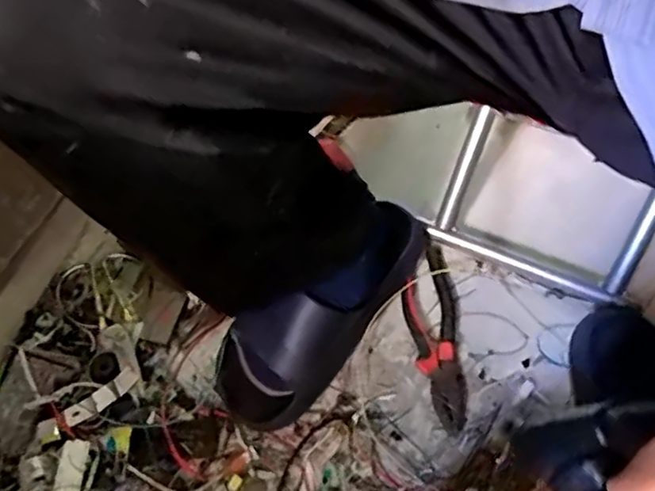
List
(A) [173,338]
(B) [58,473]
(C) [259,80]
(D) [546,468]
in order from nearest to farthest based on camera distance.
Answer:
(C) [259,80] < (D) [546,468] < (B) [58,473] < (A) [173,338]

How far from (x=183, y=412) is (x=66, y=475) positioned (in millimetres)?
121

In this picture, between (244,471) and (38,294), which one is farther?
(38,294)

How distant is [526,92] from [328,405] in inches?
15.04

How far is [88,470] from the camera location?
595 millimetres

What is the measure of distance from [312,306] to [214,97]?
314 mm

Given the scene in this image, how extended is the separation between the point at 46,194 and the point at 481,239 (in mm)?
463

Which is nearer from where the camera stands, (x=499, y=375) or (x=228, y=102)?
(x=228, y=102)

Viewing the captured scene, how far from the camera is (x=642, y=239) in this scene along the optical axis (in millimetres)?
625

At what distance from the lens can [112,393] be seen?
616 millimetres

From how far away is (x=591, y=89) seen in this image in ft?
1.16

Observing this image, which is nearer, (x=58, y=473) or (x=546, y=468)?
(x=546, y=468)

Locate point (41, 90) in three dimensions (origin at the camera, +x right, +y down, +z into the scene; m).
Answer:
(-0.115, -0.063, 0.249)

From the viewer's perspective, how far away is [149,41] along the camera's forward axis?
25.9 centimetres

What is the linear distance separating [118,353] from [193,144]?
0.41 m

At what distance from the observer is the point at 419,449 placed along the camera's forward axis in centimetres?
60.1

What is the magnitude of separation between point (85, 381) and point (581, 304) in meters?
0.53

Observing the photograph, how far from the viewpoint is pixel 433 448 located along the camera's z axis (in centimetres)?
60.1

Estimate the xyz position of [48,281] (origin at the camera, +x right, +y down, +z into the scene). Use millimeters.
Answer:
(-311, 40, 687)

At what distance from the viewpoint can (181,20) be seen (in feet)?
0.86

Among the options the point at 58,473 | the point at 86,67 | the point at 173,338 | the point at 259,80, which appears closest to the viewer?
the point at 86,67

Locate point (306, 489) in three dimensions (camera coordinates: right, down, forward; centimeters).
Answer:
(-2.0, 23.3, 58.7)

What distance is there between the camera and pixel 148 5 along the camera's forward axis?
252 mm
